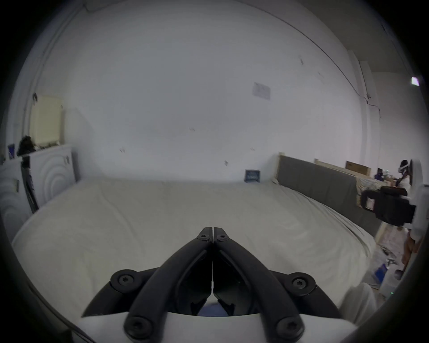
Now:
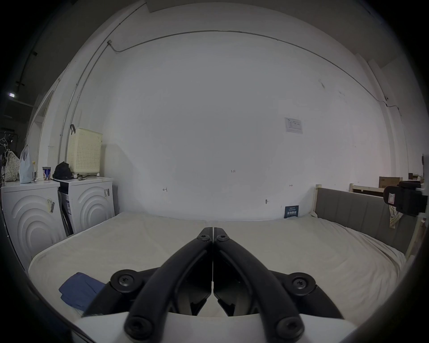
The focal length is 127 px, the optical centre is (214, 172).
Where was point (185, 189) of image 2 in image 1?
[142, 148]
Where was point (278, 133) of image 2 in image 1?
[244, 96]
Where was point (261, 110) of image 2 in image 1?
[229, 71]
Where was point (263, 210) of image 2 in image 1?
[222, 172]
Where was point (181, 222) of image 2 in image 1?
[137, 183]
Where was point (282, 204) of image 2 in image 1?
[242, 167]
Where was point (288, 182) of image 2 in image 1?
[250, 146]
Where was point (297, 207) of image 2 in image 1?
[258, 172]
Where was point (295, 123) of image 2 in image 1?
[264, 89]
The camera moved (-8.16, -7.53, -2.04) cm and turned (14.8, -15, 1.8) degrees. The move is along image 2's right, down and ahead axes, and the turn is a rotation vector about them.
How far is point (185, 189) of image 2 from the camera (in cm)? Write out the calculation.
Match in image 1: (142, 148)
Lens distortion: too large to triangulate
Depth by eye ≈ 115.4 cm
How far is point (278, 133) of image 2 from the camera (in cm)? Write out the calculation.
Match in image 1: (244, 96)
Lens distortion: too large to triangulate
Depth by eye ≈ 114.5 cm
